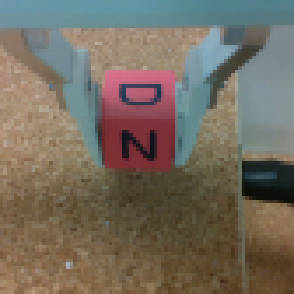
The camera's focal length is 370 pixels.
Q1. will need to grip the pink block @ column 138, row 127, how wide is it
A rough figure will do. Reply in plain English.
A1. About 3 centimeters, judging by the image.

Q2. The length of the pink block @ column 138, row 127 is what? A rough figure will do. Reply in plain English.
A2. Roughly 5 centimeters at its longest.

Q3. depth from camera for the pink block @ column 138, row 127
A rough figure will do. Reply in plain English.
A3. 18 centimeters.

